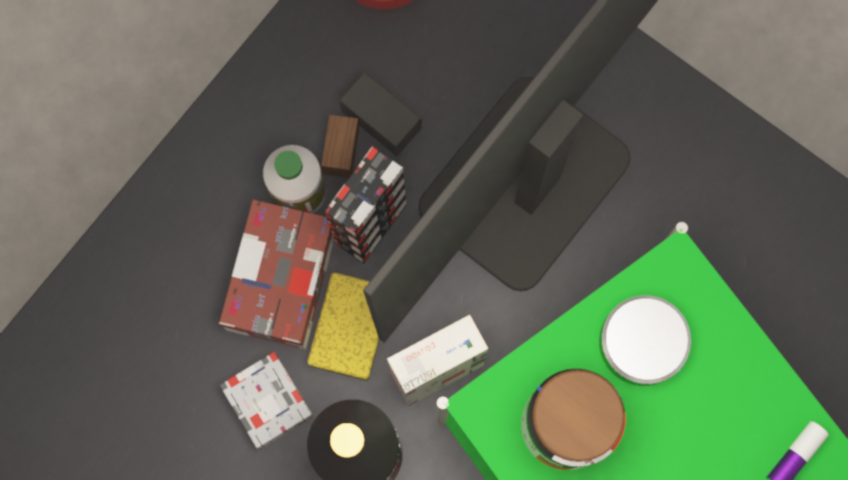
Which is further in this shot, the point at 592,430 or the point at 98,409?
the point at 98,409

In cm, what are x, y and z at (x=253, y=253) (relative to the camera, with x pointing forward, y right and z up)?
(158.5, -19.1, -1.5)

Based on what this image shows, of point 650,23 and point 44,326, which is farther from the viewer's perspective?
point 650,23

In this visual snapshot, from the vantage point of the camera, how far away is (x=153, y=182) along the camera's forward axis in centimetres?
166.7

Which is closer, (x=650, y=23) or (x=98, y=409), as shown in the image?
(x=98, y=409)

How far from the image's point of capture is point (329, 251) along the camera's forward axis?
1.633 metres

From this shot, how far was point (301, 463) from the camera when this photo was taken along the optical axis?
5.255 feet

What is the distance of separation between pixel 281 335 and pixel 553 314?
31.5cm

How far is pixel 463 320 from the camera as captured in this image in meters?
1.457

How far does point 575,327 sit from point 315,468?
0.946ft

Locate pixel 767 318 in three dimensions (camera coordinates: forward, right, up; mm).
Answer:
(1629, 396, -91)

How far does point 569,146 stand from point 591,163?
7.02 inches

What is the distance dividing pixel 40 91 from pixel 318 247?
1.271m

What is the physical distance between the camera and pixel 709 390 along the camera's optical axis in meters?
1.374

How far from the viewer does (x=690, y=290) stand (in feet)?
4.571

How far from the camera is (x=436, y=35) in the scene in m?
1.699

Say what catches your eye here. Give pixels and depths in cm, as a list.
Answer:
- block (381,114): 163.2 cm
- box (367,205): 146.9 cm

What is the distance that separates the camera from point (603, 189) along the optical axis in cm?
165.0
